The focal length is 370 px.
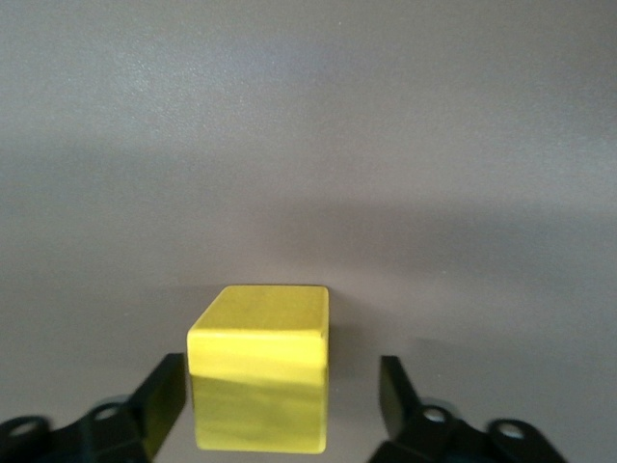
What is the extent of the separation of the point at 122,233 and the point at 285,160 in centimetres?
8.5

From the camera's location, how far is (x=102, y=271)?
0.180 metres

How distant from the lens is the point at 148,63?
0.526ft

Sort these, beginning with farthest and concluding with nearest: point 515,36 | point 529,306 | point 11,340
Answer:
point 11,340
point 529,306
point 515,36

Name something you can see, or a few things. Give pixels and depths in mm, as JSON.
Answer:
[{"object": "yellow block", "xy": [257, 378], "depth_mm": 129}]

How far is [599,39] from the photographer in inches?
5.78

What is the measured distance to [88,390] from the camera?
0.193 meters

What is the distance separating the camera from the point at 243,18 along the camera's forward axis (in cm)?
15.4

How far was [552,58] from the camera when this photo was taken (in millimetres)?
149

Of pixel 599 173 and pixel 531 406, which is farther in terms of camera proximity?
pixel 531 406

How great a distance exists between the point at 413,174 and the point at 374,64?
0.049 metres

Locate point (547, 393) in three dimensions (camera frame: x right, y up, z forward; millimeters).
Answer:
(113, -76, 176)

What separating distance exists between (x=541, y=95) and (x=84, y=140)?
0.199 m

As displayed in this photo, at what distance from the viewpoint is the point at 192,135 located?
16.5 cm

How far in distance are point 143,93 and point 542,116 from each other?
0.560ft

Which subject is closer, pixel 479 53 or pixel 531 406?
pixel 479 53

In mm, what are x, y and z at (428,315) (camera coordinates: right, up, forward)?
(55, -39, 173)

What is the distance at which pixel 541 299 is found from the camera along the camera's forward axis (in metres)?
0.168
